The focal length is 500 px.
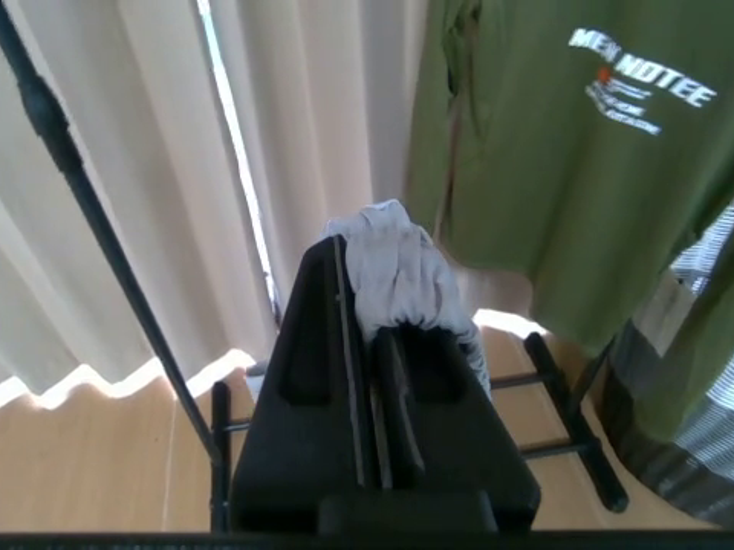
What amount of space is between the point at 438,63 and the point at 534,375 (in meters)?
0.767

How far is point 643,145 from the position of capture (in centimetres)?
54.0

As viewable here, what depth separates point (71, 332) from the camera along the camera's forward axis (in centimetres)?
102.4

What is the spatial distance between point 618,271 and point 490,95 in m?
0.265

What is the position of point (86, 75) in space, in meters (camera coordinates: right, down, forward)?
(-0.381, -0.272, 0.641)

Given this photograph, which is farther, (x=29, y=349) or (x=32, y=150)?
(x=29, y=349)

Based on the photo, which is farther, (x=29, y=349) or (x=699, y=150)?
(x=29, y=349)

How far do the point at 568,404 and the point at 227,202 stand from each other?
31.59 inches

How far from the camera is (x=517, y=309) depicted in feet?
3.966

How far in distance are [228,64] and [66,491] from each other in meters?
0.944

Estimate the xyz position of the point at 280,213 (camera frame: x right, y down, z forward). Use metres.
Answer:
(-0.153, -0.108, 0.865)

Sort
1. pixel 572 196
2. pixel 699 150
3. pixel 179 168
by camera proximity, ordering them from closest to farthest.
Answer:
pixel 699 150 → pixel 572 196 → pixel 179 168

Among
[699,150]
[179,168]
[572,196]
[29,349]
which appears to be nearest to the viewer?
[699,150]

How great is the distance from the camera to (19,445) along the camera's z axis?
107.2cm

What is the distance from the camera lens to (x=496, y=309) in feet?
3.945

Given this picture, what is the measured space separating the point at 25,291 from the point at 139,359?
0.297 metres

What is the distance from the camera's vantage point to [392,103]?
77.8 centimetres

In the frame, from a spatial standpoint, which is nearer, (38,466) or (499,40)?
(499,40)

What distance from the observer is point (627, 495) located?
3.210ft

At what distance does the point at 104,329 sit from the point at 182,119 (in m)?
0.531

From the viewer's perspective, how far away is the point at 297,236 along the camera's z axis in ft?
3.040

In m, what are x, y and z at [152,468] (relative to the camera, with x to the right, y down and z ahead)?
(-0.468, 0.422, 1.045)

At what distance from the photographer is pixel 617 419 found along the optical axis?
1.008 metres
